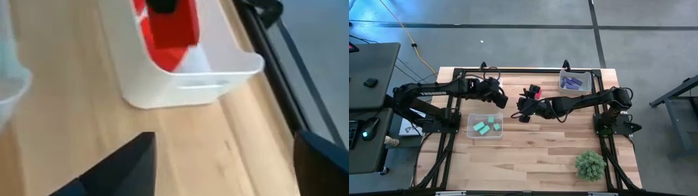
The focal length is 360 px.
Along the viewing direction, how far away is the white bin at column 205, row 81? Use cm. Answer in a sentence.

From the lens, the white bin at column 205, row 81 is about 35.0 centimeters away.

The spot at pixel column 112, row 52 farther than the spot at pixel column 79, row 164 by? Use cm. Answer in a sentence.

In this image, the spot at pixel column 112, row 52 is behind the spot at pixel column 79, row 164 by roughly 6.8 centimeters.

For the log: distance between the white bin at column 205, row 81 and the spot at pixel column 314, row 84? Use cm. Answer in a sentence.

The actual distance between the white bin at column 205, row 81 and the spot at pixel column 314, row 84 is close to 191.5 centimeters.

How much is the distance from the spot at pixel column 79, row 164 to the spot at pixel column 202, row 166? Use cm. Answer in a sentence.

The distance from the spot at pixel column 79, row 164 to the spot at pixel column 202, row 166 is 12.7 centimeters.

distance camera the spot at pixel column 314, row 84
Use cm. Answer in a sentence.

The camera sees the spot at pixel column 314, row 84 at a depth of 208.8 centimeters.

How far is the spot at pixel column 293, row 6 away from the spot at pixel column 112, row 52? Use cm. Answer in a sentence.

The direct distance between the spot at pixel column 293, row 6 and the spot at pixel column 112, row 52 works out to 230.9 centimeters.

